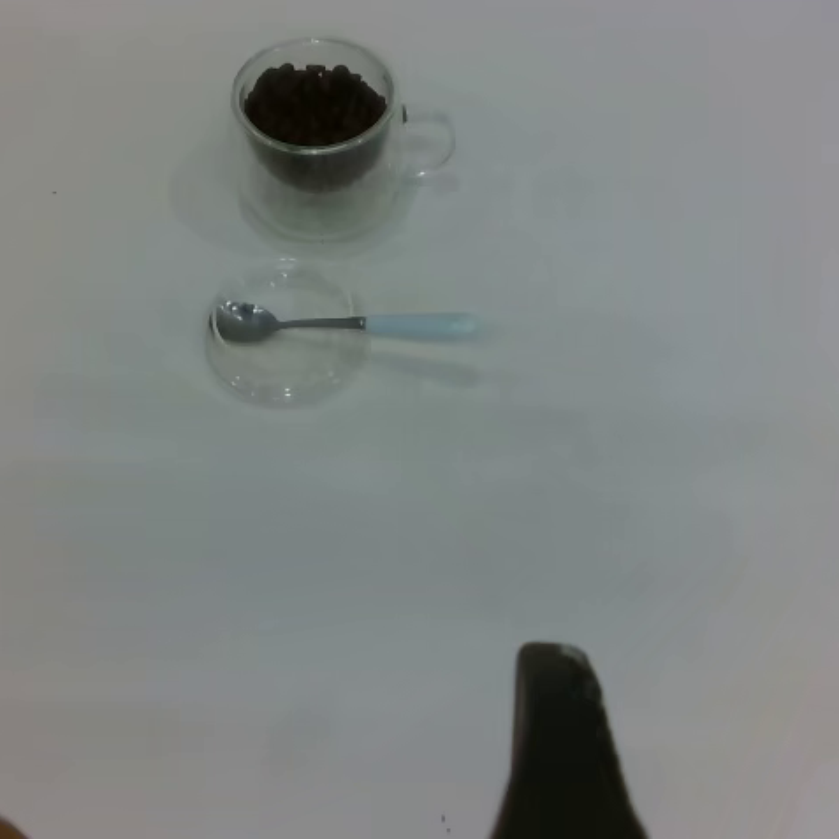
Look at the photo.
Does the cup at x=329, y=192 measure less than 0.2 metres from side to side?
Yes.
